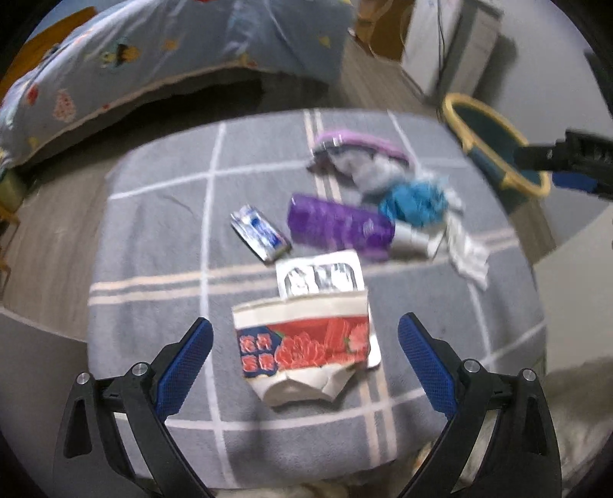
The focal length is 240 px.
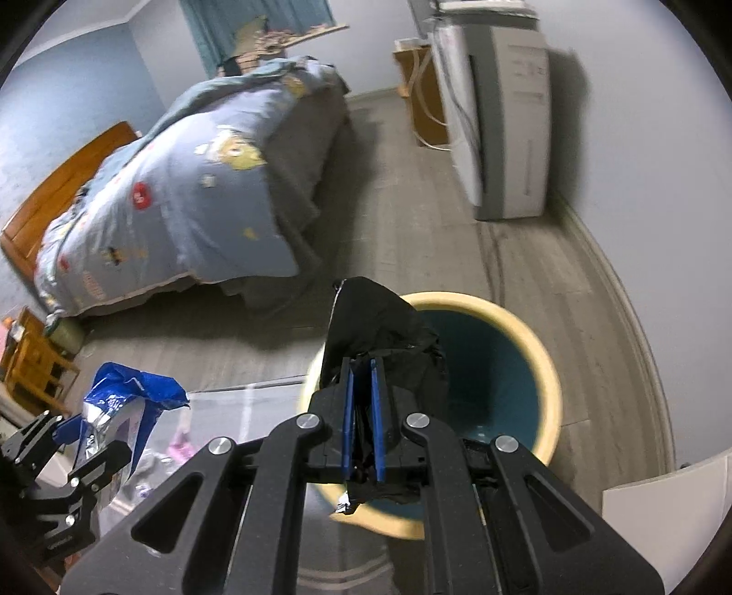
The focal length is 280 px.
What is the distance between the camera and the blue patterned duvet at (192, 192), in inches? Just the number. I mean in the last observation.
18
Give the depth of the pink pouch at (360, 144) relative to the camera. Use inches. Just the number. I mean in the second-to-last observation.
9
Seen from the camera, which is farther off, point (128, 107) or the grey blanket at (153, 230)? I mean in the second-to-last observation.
point (128, 107)
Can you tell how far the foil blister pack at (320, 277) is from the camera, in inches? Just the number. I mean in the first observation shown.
7
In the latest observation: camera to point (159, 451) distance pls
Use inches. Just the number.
12
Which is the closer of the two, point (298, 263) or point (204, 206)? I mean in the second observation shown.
point (204, 206)
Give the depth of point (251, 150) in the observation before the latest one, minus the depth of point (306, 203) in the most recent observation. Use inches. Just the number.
-20
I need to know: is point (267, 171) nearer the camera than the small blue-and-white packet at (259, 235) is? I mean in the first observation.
no
